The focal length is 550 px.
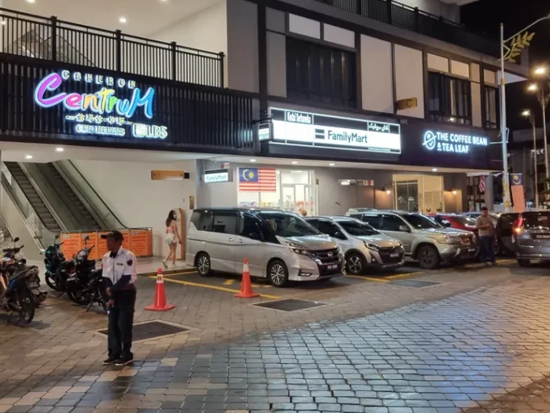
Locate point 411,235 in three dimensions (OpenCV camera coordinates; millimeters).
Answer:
(4349, 894, 17690)

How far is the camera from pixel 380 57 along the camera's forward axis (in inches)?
908

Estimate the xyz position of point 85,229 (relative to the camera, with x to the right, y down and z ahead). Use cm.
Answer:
(-722, 86, 2084)

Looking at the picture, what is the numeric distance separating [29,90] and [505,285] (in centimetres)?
1268

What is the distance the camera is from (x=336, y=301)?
11.7 metres

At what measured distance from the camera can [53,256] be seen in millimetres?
12487

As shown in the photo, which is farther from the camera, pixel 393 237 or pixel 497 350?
pixel 393 237

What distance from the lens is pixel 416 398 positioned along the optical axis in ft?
19.5

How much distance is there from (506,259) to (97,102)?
14751mm

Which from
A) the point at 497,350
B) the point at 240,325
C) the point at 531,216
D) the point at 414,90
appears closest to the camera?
the point at 497,350

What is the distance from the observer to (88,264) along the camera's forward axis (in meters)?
11.6

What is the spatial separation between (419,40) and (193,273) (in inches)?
614

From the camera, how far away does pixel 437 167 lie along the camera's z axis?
86.2 feet

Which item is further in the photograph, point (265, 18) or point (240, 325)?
point (265, 18)

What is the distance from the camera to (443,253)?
1693 cm

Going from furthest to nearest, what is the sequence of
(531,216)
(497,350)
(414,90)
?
1. (414,90)
2. (531,216)
3. (497,350)

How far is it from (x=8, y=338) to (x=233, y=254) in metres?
6.70

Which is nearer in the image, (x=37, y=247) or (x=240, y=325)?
(x=240, y=325)

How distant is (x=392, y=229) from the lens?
60.0ft

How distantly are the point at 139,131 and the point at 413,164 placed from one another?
1330cm

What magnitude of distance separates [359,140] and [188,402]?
1680 cm

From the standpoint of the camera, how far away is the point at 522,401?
19.2 feet

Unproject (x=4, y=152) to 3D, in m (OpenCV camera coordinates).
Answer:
(-7.91, -1.59, 15.77)
